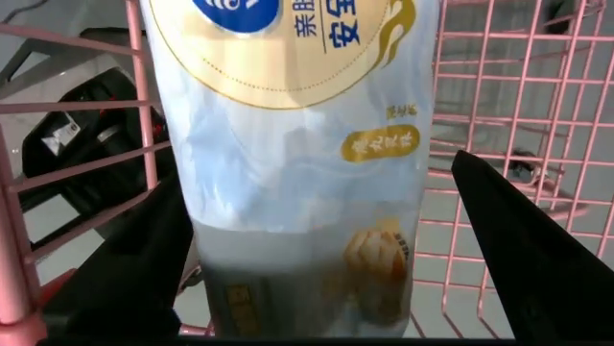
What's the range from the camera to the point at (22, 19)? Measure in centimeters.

87 cm.

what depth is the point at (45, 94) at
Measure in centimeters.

64 cm or so.

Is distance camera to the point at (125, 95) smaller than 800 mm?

Yes.

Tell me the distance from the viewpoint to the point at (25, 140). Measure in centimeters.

About 68 cm.

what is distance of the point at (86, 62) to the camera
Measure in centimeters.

Somewhere near 61 cm.

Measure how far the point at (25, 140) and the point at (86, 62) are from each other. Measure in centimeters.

Estimated: 23 cm.

